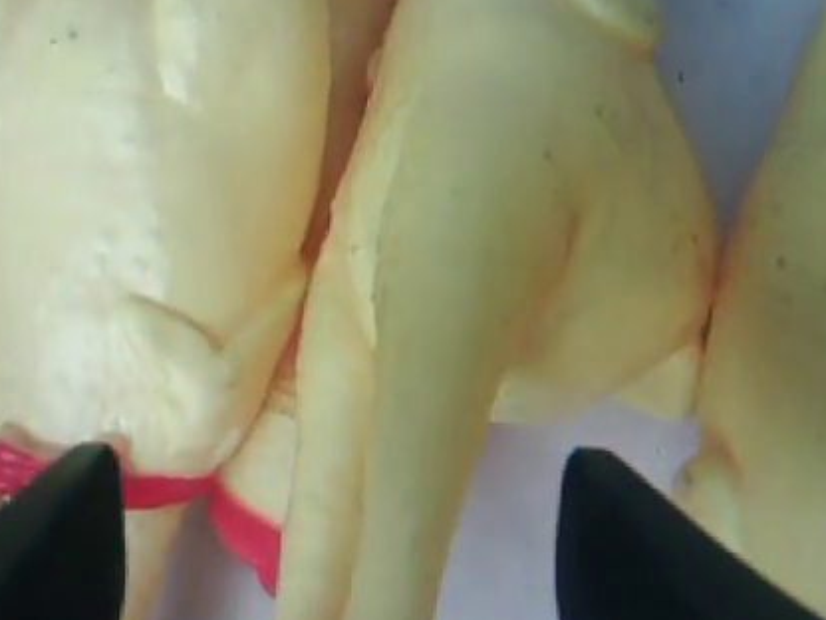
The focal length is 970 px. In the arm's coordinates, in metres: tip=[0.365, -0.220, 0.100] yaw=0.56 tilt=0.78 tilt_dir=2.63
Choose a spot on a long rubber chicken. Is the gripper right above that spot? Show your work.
Long rubber chicken: pixel (515, 269)
Where the gripper would land: (403, 520)
Offset right in the picture ≈ 0.014 m
Offset up in the picture ≈ 0.039 m
Picture right, in the arm's axes = (cos(yaw), sin(yaw)) = (cos(0.56), sin(0.56)) = (0.847, 0.531)
Picture up, in the arm's axes = (-sin(yaw), cos(yaw)) = (-0.531, 0.847)
Move = offset right · picture right + offset up · picture up = 0.014 · (0.847, 0.531) + 0.039 · (-0.531, 0.847) = (-0.009, 0.040) m
Target = tip + move = (0.365, -0.220) + (-0.009, 0.040) = (0.356, -0.180) m
Distance to move = √((-0.009)² + 0.040²) = 0.041 m
Lined up (within 0.02 m)? 0.041 ≥ 0.02, so no
